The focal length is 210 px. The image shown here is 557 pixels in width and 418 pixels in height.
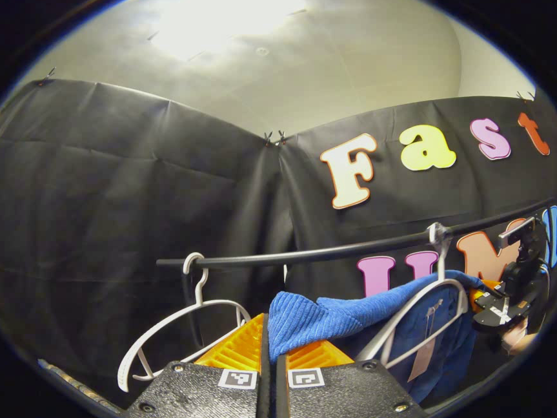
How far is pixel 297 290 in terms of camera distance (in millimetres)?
877

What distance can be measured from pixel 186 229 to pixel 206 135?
427mm

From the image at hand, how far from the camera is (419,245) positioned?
0.217m

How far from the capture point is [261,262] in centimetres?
24.9

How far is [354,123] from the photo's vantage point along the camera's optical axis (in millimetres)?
872

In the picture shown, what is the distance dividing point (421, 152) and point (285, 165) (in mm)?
695

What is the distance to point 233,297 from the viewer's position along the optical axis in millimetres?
629

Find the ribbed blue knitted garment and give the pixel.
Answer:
(312,318)

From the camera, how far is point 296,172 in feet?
3.405

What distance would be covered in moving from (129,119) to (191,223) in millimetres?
442

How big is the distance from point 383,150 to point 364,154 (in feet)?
0.290

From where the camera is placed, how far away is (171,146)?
0.583m

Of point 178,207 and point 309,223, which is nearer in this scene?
point 178,207

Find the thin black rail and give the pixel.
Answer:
(312, 256)

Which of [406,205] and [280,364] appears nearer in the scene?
[280,364]

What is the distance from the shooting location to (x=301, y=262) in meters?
0.242

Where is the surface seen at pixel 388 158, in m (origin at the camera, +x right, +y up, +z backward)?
(0.446, 0.234, -0.730)

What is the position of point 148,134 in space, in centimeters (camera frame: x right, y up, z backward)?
(-40.7, 27.2, -52.1)

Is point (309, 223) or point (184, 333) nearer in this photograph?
point (184, 333)
